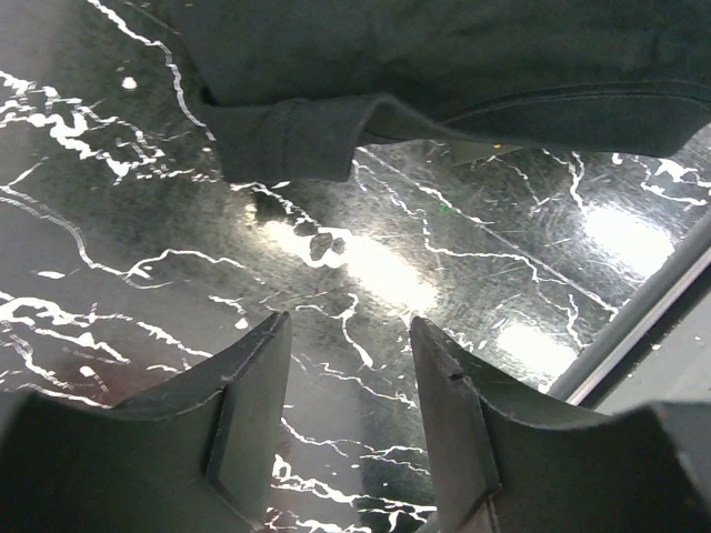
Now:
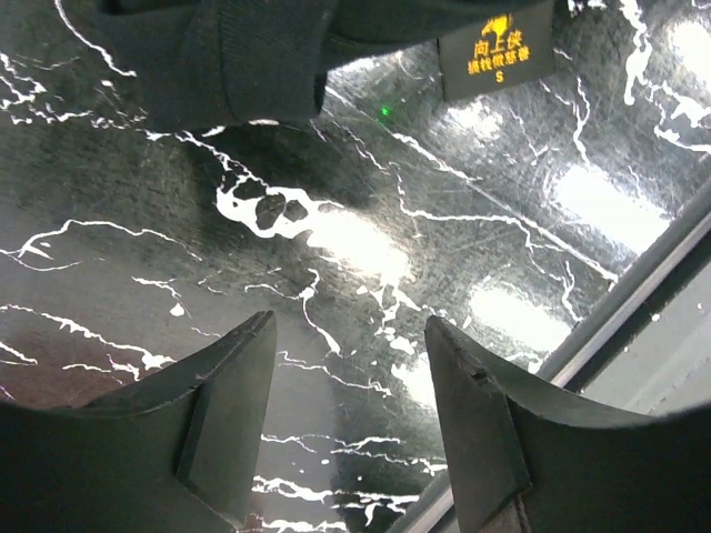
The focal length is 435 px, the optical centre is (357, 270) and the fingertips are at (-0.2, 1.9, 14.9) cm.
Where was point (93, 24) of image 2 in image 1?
[199, 111]
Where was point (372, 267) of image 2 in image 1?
[401, 294]
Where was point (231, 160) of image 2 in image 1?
[293, 206]
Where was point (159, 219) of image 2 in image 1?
[234, 250]
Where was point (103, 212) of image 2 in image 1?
[194, 244]
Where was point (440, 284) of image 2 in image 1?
[459, 310]
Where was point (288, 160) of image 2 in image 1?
[337, 206]
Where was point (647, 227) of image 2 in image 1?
[640, 266]
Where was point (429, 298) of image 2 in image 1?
[449, 321]
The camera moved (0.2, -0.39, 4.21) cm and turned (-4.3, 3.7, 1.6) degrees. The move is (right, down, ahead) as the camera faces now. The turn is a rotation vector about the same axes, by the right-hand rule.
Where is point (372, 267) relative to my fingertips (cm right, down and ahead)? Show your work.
Match in image 1: (401, 294)
Lens distortion: small
Corrected for the turn = (401, 294) rotated by (4.3, -3.7, -1.6) degrees = (373, 260)
Parallax in y = 260 − 267 = -7 px, too small to triangulate
Estimated depth ≈ 20.0 cm
Right of the camera = (x − centre x) × depth / focal length = (372 − 357) × 20.0 / 435 = 0.7 cm
Down from the camera = (y − centre y) × depth / focal length = (267 − 270) × 20.0 / 435 = -0.1 cm
From the fingertips = (right, down, depth) − fingertips = (0.7, -0.1, 20.0) − (-0.2, 1.9, 14.9) = (0.9, -2.0, 5.1) cm
Would the fingertips close on that exact spot? no
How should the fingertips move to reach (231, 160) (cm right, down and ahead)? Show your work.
Match in image 1: (293, 206)
Lens distortion: small
Corrected for the turn = (293, 206) rotated by (4.3, -3.7, -1.6) degrees = (261, 173)
Parallax in x = 261 − 231 = 30 px
Pixels from centre = 261 − 357 = -96 px
Depth = (focal length × move right − pixels from centre × move ahead) / parallax = (435 × 0.2 − (-96) × 4.21) / 30 = (87 − (-404.16)) / 30 = 491.16 / 30 = 16.4 cm
Right of the camera = (x − centre x) × depth / focal length = (231 − 357) × 16.4 / 435 = -4.8 cm
Down from the camera = (y − centre y) × depth / focal length = (160 − 270) × 16.4 / 435 = -4.1 cm
From the fingertips = (right, down, depth) − fingertips = (-4.8, -4.1, 16.4) − (-0.2, 1.9, 14.9) = (-4.6, -6.0, 1.5) cm
Would the fingertips close on that exact spot? no
